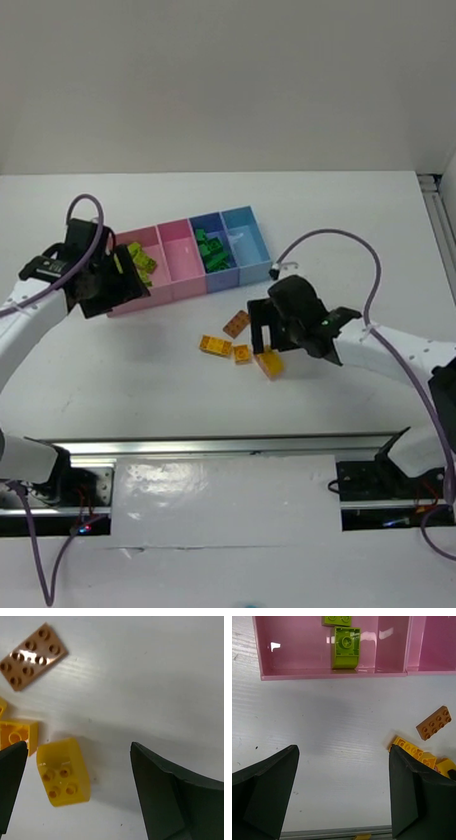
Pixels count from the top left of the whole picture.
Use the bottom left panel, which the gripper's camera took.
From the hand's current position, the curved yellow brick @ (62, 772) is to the left.
